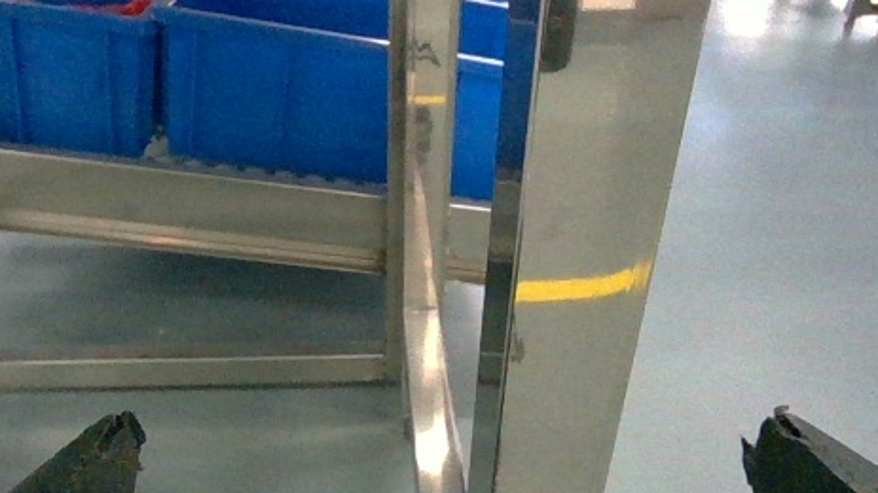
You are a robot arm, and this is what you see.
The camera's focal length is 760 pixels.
Within 2.7 centimeters, is the end effector aimed at the steel post @ 567,270?
[a] No
[b] Yes
Answer: [a]
Along the approach direction, how far is the steel post @ 567,270 past the fingertips?
[a] 3.7 centimeters
[b] 16.0 centimeters
[c] 6.0 centimeters
[d] 9.8 centimeters
Answer: [d]
